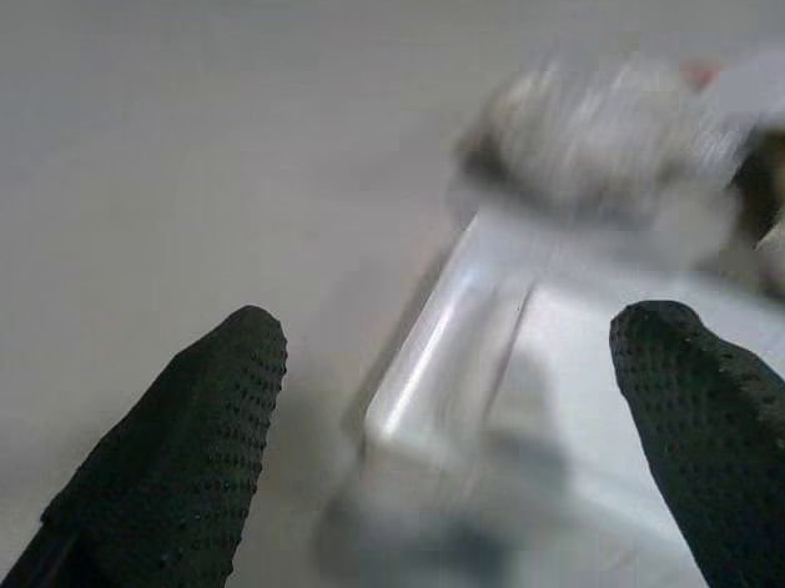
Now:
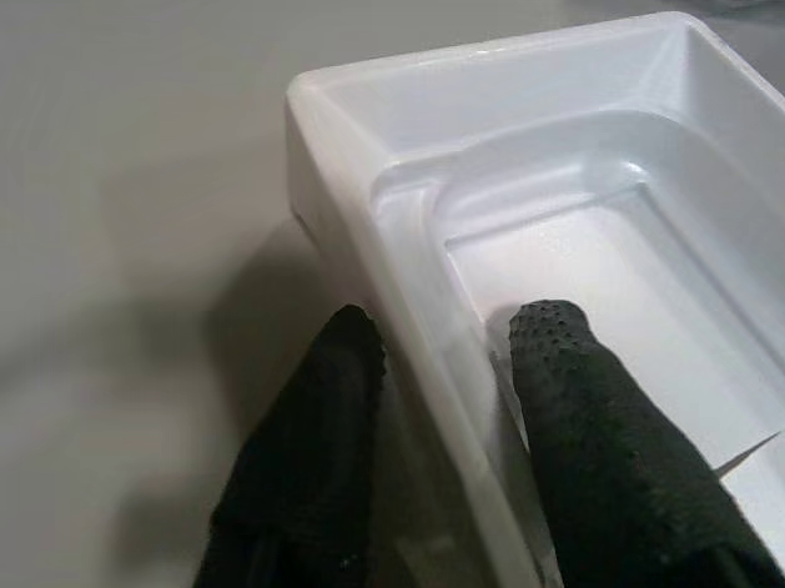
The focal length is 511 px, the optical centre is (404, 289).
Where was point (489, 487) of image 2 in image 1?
out of view
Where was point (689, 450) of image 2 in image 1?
on the gripper
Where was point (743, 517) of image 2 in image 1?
on the gripper
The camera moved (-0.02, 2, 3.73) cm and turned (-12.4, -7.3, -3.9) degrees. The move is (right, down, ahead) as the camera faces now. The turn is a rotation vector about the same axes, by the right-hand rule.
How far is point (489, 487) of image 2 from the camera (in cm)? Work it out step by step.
Match in image 1: out of view, so can't triangulate
Depth ≈ 7.7 cm
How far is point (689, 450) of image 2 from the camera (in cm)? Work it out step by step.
Match in image 1: it moves with the camera, so can't triangulate
Depth ≈ 6.1 cm
